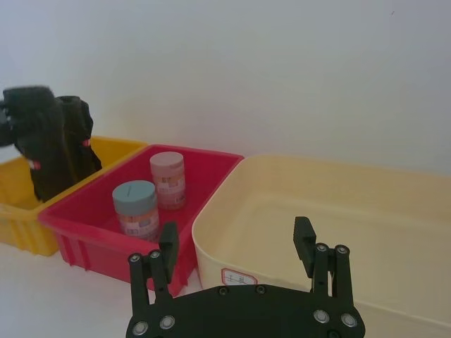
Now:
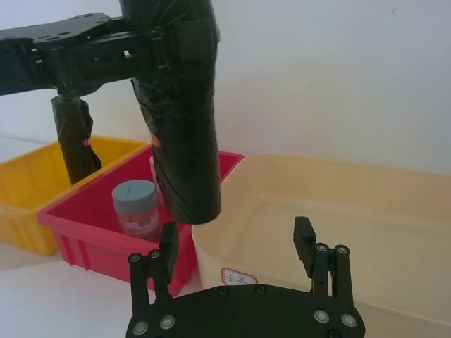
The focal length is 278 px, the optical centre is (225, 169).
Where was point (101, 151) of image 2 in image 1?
[102, 152]
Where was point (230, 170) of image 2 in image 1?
[229, 171]
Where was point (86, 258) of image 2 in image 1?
[86, 258]
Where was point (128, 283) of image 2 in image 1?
[128, 283]
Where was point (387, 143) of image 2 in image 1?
[387, 144]
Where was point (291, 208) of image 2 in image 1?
[290, 208]
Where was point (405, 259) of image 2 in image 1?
[404, 259]
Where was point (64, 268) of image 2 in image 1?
[64, 269]
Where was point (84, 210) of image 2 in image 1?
[84, 211]
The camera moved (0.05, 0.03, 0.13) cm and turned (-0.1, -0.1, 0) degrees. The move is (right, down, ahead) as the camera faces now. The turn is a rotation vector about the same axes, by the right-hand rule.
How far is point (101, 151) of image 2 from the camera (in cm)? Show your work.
In image 1: (102, 152)
Lens distortion: small
Corrected for the turn = (102, 152) rotated by (0.1, 0.1, 0) degrees = (103, 152)
Shift in x = 103 - 101 = 2 px, too small to triangulate
Estimated depth ≈ 53.3 cm
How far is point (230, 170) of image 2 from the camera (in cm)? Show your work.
In image 1: (229, 171)
Lens distortion: small
Corrected for the turn = (229, 171) rotated by (0.1, 0.1, 0) degrees = (229, 171)
Shift in x = 229 - 230 = -1 px, too small to triangulate
Estimated depth ≈ 38.5 cm
